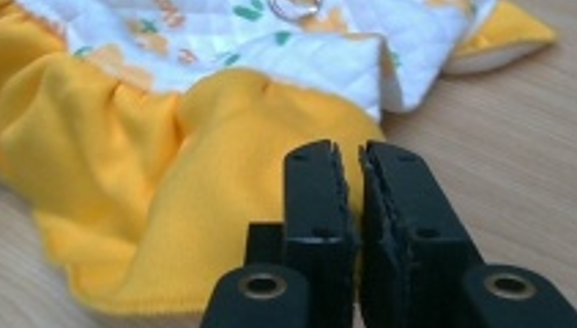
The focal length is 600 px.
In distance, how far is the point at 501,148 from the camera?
0.754ft

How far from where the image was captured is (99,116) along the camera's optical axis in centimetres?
19.8

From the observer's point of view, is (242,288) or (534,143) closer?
(242,288)

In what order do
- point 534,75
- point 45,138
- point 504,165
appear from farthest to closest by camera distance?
point 534,75 > point 504,165 > point 45,138

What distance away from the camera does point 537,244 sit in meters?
0.201

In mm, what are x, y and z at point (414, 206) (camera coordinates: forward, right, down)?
(82, 17, 6)

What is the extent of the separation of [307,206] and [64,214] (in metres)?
0.145

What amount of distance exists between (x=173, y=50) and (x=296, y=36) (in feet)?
0.171

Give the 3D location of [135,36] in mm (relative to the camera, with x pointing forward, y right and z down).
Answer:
(248, -64, -53)

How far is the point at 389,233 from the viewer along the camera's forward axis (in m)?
0.082

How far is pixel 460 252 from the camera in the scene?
7.4 cm

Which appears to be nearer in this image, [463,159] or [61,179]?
[61,179]

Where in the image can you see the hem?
(170, 184)

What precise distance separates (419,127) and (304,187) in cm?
16.2

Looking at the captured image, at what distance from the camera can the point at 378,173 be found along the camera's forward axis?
94 mm

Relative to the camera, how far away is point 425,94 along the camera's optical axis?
0.793 feet

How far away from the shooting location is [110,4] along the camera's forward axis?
0.818 feet

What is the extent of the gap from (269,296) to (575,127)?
0.204 meters
